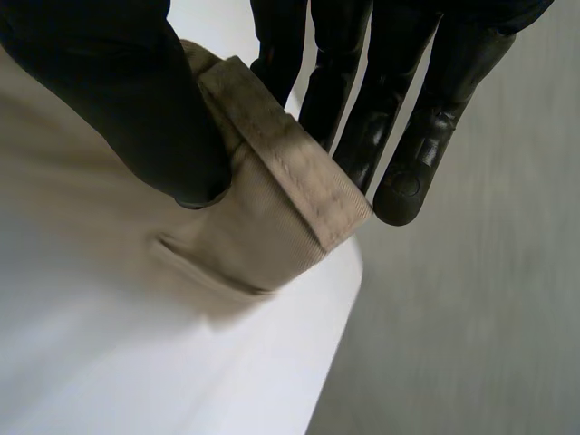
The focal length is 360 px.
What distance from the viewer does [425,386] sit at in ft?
2.401

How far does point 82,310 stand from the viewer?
0.692ft

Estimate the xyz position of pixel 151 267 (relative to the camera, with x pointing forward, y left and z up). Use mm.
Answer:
(259, 98, -39)

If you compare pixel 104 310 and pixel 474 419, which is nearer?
pixel 104 310

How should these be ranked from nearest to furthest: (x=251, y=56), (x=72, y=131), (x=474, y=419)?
(x=72, y=131)
(x=251, y=56)
(x=474, y=419)

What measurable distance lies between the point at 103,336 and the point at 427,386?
0.710m

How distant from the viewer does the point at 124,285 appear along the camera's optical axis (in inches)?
9.40

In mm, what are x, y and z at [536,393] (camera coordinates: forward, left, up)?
(648, -457, -328)

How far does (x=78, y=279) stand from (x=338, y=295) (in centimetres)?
39.5

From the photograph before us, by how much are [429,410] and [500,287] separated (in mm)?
325

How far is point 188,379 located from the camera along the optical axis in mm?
260

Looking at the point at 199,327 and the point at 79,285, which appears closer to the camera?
the point at 79,285

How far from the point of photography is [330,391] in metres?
0.832

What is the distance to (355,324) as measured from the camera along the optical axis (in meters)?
0.748

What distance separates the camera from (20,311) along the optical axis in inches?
7.24

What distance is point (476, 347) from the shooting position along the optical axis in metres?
0.664

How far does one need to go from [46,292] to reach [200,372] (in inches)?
5.01
